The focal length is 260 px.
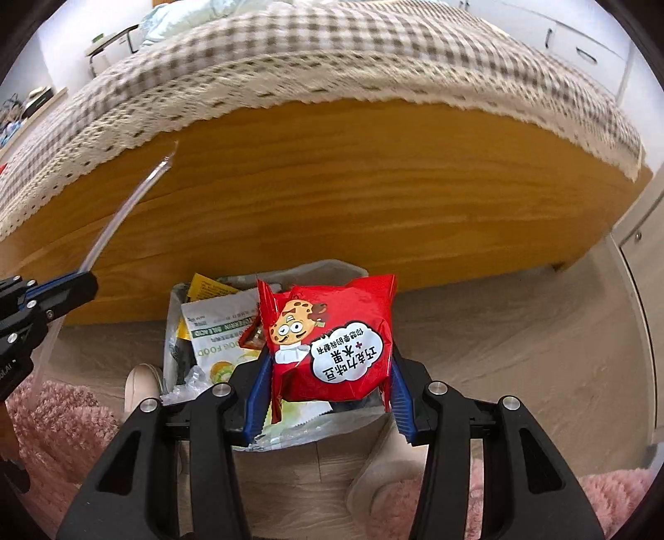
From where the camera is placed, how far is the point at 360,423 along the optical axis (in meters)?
0.230

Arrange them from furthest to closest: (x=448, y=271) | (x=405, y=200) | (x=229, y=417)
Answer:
(x=448, y=271), (x=405, y=200), (x=229, y=417)

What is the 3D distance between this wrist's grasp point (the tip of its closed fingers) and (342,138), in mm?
134

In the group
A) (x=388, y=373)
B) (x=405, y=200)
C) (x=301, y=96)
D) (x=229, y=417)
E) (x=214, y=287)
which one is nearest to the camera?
(x=229, y=417)

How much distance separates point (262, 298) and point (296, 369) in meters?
0.039

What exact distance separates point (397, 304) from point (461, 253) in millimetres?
187

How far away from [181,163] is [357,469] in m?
0.479

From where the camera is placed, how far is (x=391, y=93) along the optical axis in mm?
126

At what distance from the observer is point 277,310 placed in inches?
4.49

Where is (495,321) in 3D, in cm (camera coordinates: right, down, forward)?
(35.1, 9.8, 45.6)

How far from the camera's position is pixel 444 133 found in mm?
156

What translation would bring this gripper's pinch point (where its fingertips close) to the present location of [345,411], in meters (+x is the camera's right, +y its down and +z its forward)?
(0.015, 0.109, 0.118)

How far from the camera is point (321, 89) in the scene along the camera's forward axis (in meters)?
0.123

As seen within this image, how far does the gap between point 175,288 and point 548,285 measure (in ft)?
2.620

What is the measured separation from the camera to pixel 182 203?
0.185m

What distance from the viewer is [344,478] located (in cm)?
33.4

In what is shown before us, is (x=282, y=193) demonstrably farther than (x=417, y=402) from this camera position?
Yes

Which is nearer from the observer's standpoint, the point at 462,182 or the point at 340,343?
the point at 340,343

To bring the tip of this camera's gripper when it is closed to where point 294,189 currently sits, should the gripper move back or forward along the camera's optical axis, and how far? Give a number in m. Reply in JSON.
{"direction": "forward", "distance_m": 0.067}

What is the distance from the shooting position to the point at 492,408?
0.213ft

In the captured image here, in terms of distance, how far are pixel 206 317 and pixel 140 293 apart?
0.509 feet

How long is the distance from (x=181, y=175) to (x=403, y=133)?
167 millimetres

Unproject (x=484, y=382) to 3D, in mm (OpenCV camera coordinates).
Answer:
(299, 208, 399)

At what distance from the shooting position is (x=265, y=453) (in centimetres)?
35.8

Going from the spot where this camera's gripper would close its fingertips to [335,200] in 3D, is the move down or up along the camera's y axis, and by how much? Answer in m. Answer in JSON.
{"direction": "up", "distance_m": 0.100}

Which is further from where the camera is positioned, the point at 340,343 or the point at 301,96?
the point at 301,96

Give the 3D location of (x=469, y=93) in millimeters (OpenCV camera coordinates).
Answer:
(95, -124, 122)
